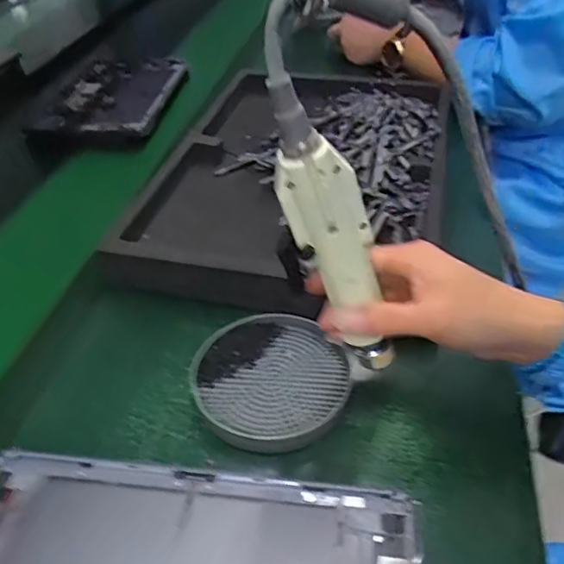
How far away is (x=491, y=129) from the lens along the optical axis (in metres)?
0.758

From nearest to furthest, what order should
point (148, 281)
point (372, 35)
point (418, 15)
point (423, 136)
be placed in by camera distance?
point (148, 281)
point (423, 136)
point (372, 35)
point (418, 15)

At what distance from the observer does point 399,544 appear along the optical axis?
30.2 cm

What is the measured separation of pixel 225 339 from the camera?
0.434 m

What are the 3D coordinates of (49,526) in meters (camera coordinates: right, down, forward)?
(-0.133, 0.140, 0.319)

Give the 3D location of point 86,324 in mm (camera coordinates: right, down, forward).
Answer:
(-166, 36, 472)

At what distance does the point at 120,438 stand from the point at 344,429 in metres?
0.158

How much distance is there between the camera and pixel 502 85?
681 millimetres

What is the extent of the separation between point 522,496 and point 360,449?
104 mm

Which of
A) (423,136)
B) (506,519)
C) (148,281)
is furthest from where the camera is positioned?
(423,136)

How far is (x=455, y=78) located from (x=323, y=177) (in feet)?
1.740

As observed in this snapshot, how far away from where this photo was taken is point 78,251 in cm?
67.3

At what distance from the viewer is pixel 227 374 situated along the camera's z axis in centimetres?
41.7

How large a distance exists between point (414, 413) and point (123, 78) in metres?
0.703

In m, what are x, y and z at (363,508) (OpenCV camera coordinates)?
(0.047, 0.130, 0.318)

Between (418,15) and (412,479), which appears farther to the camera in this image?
(418,15)

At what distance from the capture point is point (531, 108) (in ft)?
2.269

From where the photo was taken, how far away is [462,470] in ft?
1.191

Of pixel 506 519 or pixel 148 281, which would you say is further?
pixel 148 281

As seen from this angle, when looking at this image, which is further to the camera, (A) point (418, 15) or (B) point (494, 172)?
(A) point (418, 15)

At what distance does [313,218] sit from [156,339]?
21.6 centimetres

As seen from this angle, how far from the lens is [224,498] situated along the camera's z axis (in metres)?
0.326

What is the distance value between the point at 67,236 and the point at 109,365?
27.8cm
